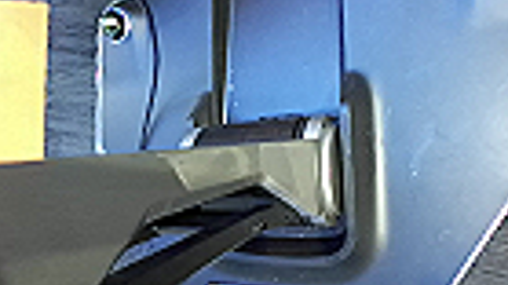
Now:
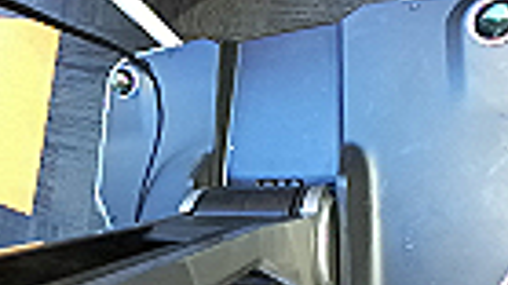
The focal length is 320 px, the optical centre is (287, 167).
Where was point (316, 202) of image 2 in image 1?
[316, 132]
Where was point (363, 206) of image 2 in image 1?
[367, 136]
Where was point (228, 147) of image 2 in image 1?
[227, 88]
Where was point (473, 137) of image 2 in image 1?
[481, 55]
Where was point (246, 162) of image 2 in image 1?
[246, 101]
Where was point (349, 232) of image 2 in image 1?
[352, 160]
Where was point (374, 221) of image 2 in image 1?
[378, 149]
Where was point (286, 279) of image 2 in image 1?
[290, 199]
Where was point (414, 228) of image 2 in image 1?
[419, 154]
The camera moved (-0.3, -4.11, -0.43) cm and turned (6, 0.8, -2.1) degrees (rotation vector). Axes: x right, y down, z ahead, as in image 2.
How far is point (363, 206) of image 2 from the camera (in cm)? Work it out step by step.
Match in image 1: (367, 136)
Lens distortion: small
Corrected for the turn = (367, 136) rotated by (-6, -0.8, 2.1) degrees = (362, 172)
Shift in y = 172 - 206 = -34 px
Pixels from centre = 172 - 167 = 5 px
Depth = (focal length * move down - pixels from centre * move ahead) / shift = (320 * (-4.11) - 5 * (-0.43)) / (-34) = (-1315.2 - (-2.15)) / (-34) = -1313.05 / (-34) = 38.6 cm
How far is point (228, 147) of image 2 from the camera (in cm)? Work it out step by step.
Match in image 1: (227, 88)
Lens distortion: small
Corrected for the turn = (227, 88) rotated by (-6, -0.8, 2.1) degrees = (226, 120)
Shift in y = 120 - 147 = -27 px
Pixels from centre = 120 - 167 = -47 px
Depth = (focal length * move down - pixels from centre * move ahead) / shift = (320 * (-4.11) - (-47) * (-0.43)) / (-27) = (-1315.2 - 20.21) / (-27) = -1335.41 / (-27) = 49.5 cm
